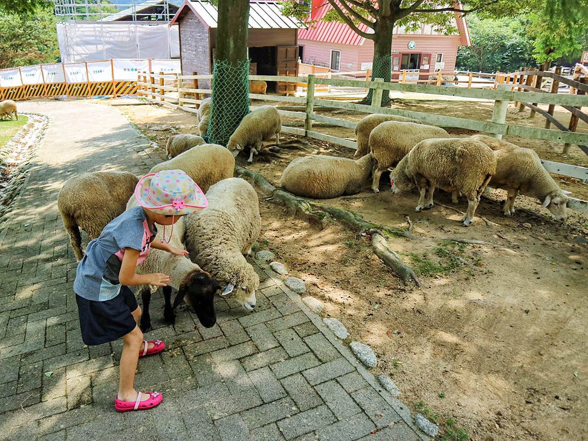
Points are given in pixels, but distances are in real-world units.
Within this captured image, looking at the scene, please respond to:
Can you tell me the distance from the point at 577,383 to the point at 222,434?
8.09 ft

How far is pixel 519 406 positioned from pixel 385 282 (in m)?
1.67

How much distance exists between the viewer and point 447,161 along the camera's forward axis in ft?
18.3

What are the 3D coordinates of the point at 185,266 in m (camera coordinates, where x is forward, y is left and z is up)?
(3.57, 0.95, -0.41)

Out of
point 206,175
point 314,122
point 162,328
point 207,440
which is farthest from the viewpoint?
point 314,122

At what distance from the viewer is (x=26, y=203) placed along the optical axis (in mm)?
7160

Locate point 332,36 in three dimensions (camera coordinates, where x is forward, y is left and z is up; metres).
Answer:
(32.57, -3.05, 14.68)

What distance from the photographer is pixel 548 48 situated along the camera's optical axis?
54.7 feet

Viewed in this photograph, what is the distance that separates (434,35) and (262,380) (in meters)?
34.7

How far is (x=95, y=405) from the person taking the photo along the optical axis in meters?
2.73

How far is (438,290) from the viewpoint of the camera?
398 centimetres

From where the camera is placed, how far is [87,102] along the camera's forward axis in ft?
71.6

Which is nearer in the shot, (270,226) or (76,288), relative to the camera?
(76,288)

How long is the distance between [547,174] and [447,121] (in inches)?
68.7

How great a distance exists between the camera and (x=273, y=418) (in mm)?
2633

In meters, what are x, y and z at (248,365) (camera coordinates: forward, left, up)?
(3.10, 0.34, -1.10)

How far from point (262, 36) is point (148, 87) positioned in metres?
7.01

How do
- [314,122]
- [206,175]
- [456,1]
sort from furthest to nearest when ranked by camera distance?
[456,1] > [314,122] > [206,175]

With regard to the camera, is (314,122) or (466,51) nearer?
(314,122)

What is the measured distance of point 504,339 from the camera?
332 centimetres

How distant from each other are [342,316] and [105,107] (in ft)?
62.7

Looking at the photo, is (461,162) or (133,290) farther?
(461,162)

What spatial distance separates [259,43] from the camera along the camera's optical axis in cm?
1948
